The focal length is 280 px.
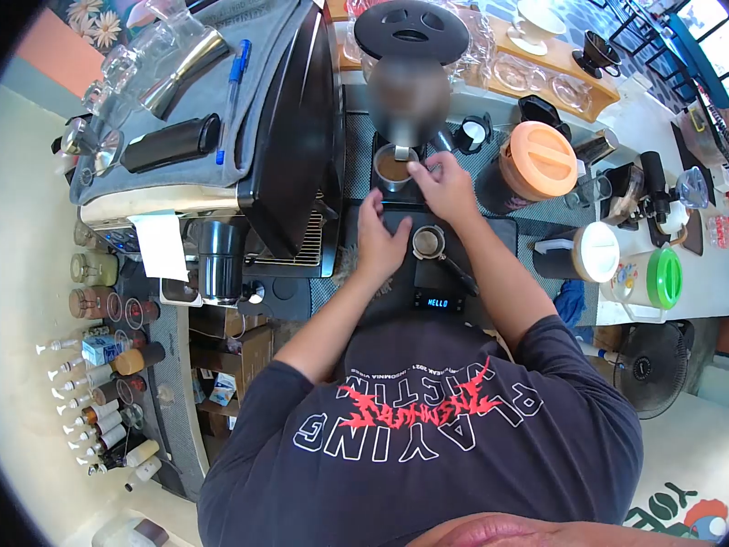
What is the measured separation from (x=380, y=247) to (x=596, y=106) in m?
0.684

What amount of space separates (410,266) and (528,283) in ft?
1.003

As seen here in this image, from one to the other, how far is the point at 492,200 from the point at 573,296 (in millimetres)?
351

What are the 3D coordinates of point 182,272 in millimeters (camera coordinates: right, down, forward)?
(-176, -1, 228)

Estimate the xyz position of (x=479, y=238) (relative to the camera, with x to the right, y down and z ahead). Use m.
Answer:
(0.189, -0.057, 0.431)

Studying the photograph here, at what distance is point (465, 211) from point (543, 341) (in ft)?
0.818

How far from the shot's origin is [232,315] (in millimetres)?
1107

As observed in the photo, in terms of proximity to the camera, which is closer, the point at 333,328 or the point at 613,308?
the point at 333,328

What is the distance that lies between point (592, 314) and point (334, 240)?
2.623ft

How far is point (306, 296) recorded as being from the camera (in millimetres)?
689

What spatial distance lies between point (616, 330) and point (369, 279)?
201.5cm

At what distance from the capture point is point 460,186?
44.1 cm

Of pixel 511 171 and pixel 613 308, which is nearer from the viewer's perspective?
pixel 511 171

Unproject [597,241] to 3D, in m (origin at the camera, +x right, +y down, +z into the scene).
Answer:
(0.471, -0.064, 0.419)

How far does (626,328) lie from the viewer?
4.348 feet

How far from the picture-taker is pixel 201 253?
22.5 centimetres

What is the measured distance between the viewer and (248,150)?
18.5 centimetres

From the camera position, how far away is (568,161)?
392mm

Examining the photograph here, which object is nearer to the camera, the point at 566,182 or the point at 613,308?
the point at 566,182

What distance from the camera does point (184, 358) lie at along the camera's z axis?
0.735 m

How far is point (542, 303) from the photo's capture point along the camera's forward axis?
0.390 meters
